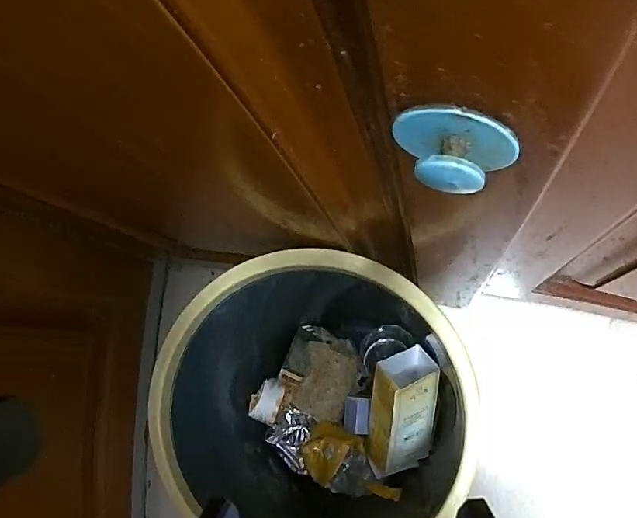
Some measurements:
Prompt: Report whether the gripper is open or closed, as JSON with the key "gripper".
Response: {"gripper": "open"}

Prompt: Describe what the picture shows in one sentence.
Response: A dark round bin with a pale yellow rim, partly filled with rubbish such as an open yellow and white box and crumpled wrappers, stands on a light floor beside brown wooden panels, one of which has a light blue round fixture on it.

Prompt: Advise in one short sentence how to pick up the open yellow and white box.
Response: Grip it gently by its sides so the thin box isn't crushed.

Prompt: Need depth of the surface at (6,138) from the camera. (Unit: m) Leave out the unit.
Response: 0.196

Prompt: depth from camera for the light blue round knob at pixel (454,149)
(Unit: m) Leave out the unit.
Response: 0.127

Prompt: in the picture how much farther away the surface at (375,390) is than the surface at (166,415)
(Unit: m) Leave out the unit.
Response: 0.077

